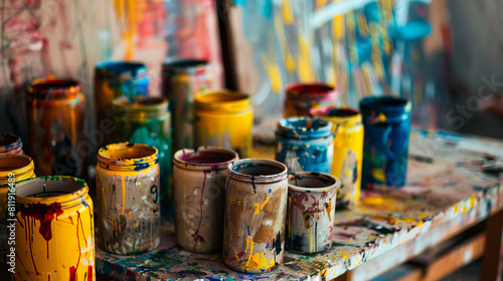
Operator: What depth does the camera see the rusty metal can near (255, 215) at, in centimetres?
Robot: 94.9 centimetres
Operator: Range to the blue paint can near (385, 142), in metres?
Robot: 1.183 metres
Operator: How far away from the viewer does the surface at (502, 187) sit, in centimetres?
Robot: 124.2 centimetres
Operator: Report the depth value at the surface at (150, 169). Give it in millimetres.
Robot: 987 millimetres
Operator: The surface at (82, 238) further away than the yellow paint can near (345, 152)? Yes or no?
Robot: no
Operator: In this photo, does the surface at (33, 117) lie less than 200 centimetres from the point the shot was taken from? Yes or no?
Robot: yes
